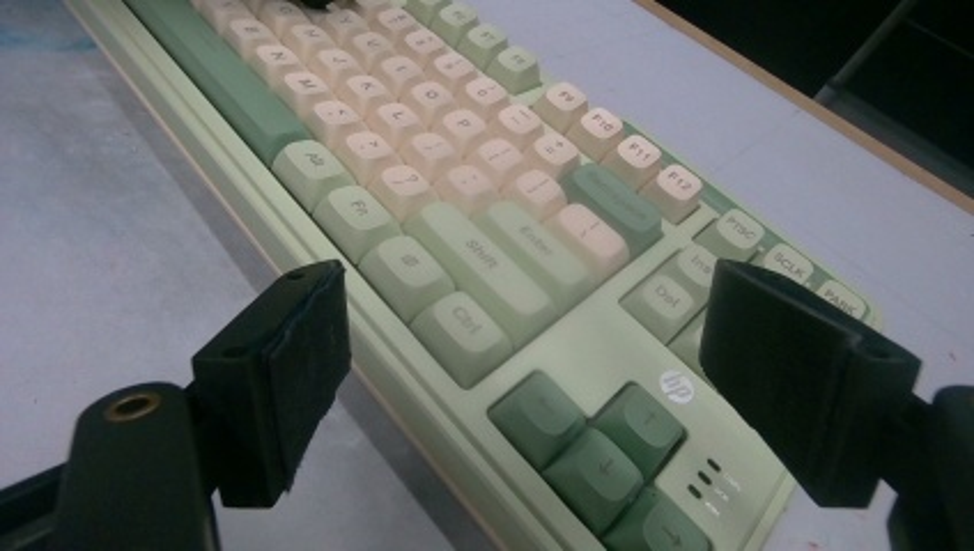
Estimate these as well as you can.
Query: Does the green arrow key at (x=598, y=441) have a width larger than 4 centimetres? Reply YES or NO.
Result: NO
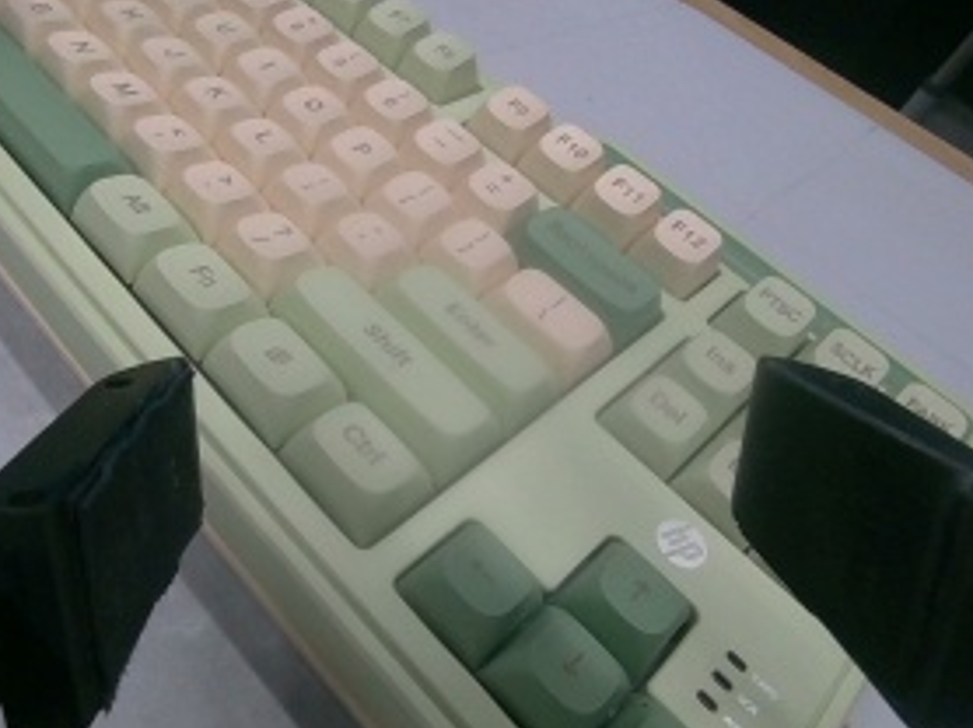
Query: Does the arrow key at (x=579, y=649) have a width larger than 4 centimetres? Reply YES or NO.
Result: NO
